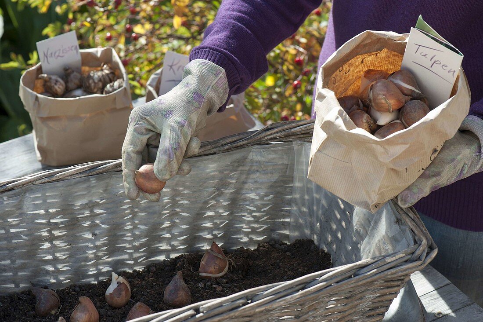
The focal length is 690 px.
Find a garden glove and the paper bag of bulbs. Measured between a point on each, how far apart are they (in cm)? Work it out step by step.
Garden glove: pixel (172, 125), depth ≈ 82.1 cm
Paper bag of bulbs: pixel (369, 125), depth ≈ 75.0 cm
Gap across the image ≈ 22.1 cm
Depth gap = 82.1 − 75.0 = 7.1 cm
Straight-line distance = √(gap across the image² + depth gap²) = √(22.1² + 7.1²) = 23.2 cm
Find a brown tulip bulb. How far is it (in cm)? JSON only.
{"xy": [386, 96], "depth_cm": 73.9}
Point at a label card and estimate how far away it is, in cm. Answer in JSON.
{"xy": [431, 66], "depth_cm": 74.2}
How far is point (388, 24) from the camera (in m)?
0.92
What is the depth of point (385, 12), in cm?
92.0
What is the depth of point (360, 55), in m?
0.81
